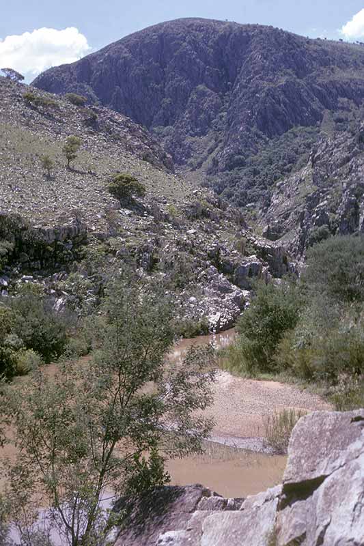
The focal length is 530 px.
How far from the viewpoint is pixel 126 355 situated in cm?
654

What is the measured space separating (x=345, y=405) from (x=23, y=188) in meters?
18.7

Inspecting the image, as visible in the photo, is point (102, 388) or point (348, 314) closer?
point (102, 388)

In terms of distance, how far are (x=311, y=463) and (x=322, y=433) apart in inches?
14.1

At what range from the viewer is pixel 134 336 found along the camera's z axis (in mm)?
6500

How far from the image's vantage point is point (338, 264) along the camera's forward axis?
1798 centimetres

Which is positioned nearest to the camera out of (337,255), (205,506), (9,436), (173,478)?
(205,506)

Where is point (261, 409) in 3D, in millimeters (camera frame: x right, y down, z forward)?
(1684, 2886, 11102)

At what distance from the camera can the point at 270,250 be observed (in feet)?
95.9

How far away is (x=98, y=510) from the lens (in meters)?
5.63

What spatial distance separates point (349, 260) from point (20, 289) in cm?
1132

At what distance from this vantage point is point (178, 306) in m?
7.03

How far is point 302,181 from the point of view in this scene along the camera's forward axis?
202ft

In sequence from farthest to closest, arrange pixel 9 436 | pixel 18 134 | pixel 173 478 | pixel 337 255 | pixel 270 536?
pixel 18 134 → pixel 337 255 → pixel 9 436 → pixel 173 478 → pixel 270 536

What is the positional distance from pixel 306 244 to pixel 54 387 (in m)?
41.4

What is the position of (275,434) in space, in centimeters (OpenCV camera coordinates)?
(168, 289, 944)

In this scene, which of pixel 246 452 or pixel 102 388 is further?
pixel 246 452

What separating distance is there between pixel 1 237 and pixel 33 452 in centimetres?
1549

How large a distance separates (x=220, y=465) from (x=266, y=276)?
17260 millimetres

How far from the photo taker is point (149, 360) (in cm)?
666

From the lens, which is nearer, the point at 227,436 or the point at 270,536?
the point at 270,536

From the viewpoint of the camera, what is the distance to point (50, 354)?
15.5 metres

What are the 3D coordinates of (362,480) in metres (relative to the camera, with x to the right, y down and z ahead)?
(1.21, 1.39, 3.53)
